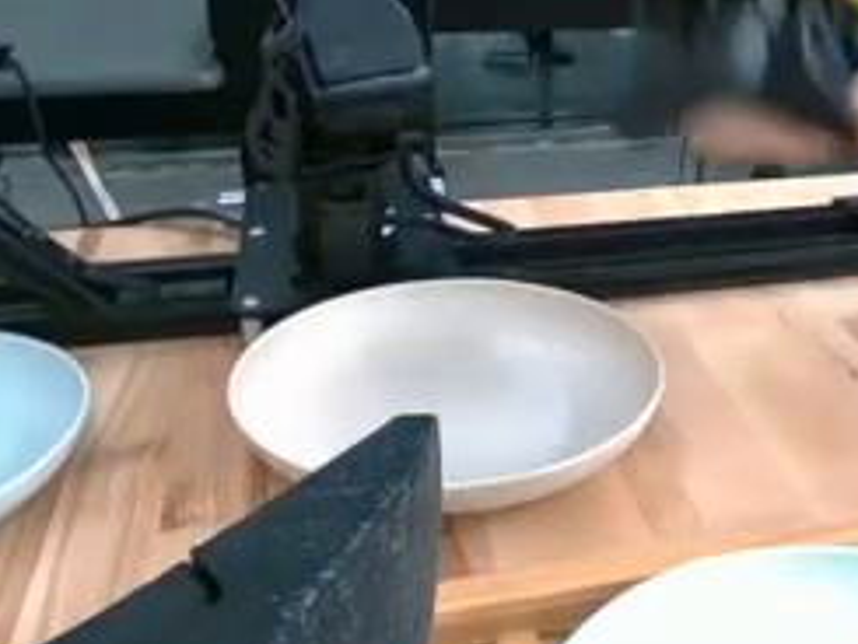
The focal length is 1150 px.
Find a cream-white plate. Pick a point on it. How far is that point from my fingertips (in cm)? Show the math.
Where the fingertips would meet: pixel (687, 459), depth ≈ 10.9 cm
Cream-white plate: pixel (502, 355), depth ≈ 58.9 cm
Ahead = object depth − fingertip depth = 58.9 − 10.9 = 48.0 cm
Right of the fingertips ≈ -4.9 cm
Down from the fingertips ≈ 2.8 cm
Distance = √(ahead² + right² + down²) = √(48.0² + (-4.9)² + 2.8²) = 48.3 cm
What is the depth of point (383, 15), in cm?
58.8
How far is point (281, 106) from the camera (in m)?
0.599
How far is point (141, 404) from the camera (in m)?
0.550
